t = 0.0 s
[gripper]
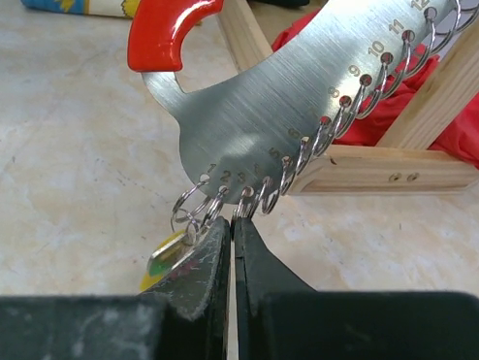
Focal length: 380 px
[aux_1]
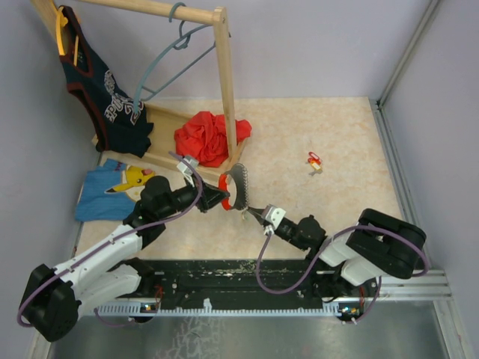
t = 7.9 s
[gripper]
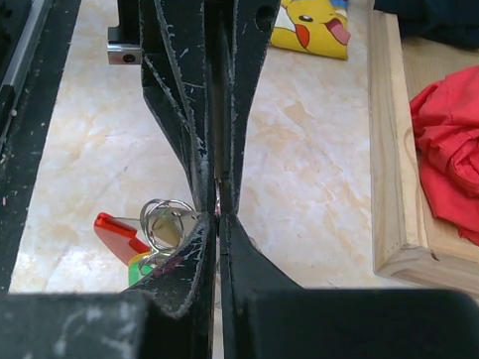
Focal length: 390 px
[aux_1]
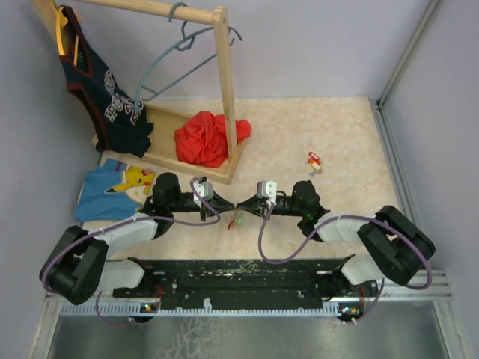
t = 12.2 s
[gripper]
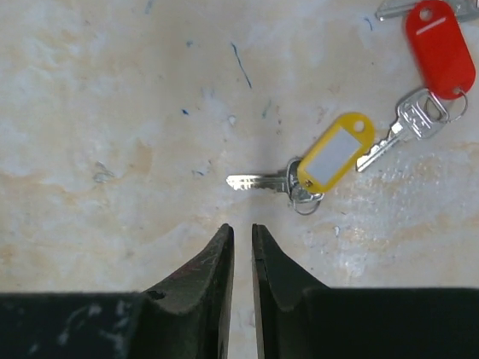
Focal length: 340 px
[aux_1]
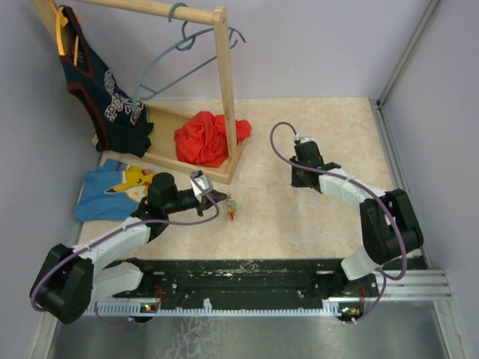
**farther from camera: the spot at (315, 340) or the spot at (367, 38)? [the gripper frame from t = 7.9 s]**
The spot at (367, 38)

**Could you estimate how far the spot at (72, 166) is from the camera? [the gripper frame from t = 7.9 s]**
0.322 m

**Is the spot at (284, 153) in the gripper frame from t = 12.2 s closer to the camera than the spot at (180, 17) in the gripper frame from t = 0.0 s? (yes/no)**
No

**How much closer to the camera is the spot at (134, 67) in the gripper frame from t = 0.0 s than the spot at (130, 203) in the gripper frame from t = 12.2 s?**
0.060 m

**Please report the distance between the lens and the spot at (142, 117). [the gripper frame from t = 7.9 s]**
0.369 m

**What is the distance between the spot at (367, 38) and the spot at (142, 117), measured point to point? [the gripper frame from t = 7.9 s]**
0.341 m

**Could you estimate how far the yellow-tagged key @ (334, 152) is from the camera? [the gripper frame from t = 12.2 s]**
0.177 m

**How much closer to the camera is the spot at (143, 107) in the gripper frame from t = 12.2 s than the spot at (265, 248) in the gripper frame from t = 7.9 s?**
0.123 m

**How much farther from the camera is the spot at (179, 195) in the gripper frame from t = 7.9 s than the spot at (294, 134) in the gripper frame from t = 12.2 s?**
0.145 m

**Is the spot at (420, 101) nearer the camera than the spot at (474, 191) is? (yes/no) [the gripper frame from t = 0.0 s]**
Yes

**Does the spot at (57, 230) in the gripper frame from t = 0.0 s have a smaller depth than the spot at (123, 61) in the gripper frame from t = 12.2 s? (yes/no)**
No

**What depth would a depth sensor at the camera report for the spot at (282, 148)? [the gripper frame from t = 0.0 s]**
0.142 m

